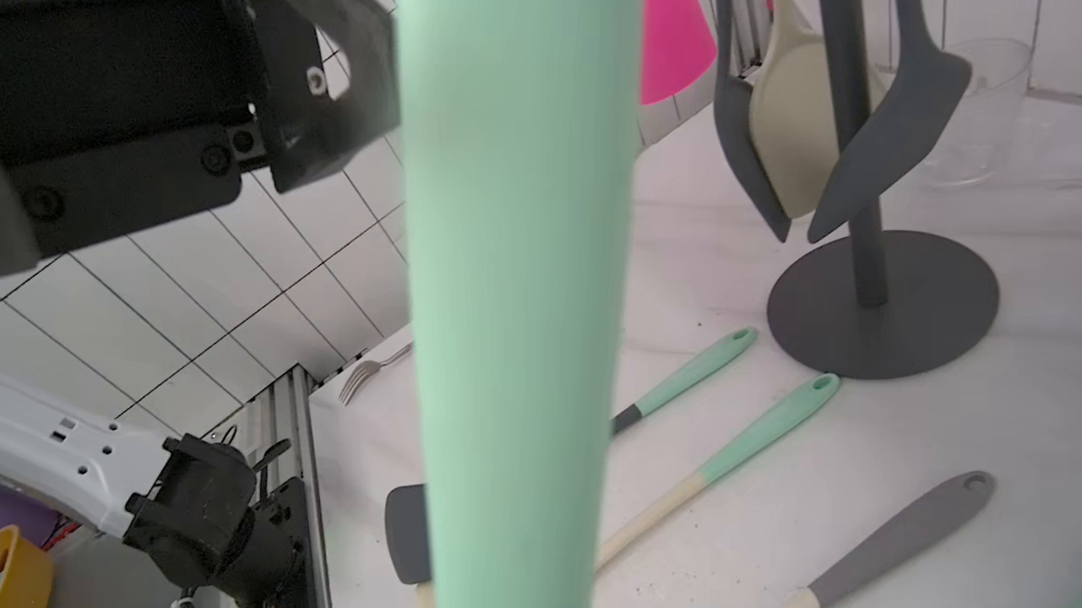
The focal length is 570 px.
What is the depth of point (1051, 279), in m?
0.365
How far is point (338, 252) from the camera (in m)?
0.712
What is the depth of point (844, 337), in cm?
40.4
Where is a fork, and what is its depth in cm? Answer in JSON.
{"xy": [367, 366], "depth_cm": 67.3}
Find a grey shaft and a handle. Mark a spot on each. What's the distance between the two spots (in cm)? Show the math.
Grey shaft: at (958, 499), depth ≈ 30.8 cm
Handle: at (811, 393), depth ≈ 38.7 cm
Gap across the image ≈ 6.1 cm
Depth gap = 38.7 − 30.8 = 7.9 cm
Straight-line distance = √(gap across the image² + depth gap²) = √(6.1² + 7.9²) = 10.0 cm
